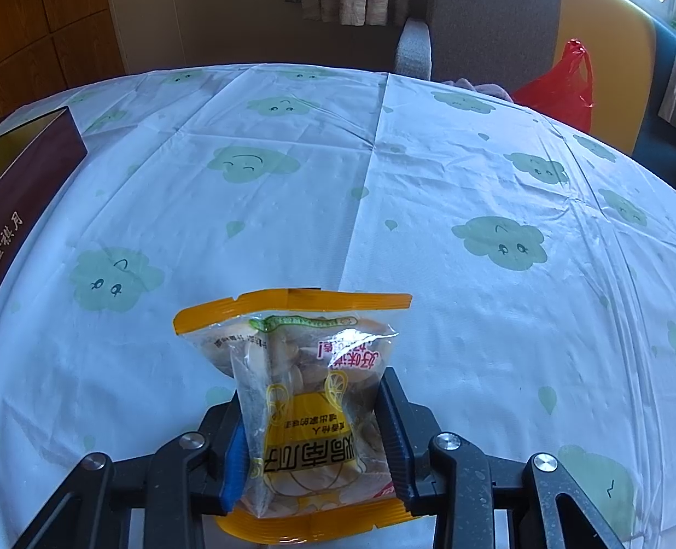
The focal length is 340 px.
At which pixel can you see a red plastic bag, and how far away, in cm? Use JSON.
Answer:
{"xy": [566, 82], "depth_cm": 44.3}

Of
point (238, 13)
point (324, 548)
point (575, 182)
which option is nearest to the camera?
point (324, 548)

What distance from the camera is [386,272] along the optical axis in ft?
0.553

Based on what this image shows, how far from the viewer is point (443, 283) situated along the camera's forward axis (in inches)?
6.53

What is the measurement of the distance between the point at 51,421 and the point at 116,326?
60 millimetres

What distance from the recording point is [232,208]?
0.194m

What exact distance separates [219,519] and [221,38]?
5.153 feet

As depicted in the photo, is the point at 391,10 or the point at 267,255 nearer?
the point at 267,255

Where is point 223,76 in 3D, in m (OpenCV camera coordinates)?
(-0.133, -0.242, 0.338)

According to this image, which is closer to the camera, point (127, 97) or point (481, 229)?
point (481, 229)

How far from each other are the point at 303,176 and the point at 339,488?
0.605ft

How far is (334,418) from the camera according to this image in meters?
0.093

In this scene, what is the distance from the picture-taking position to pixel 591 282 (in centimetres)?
17.2

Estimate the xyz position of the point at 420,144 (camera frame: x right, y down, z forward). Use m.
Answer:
(0.066, -0.104, 0.249)

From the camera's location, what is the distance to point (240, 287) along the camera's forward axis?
0.518 feet

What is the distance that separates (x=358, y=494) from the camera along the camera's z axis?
0.088 metres

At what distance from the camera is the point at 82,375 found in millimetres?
118

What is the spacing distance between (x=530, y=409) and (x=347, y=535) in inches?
3.68
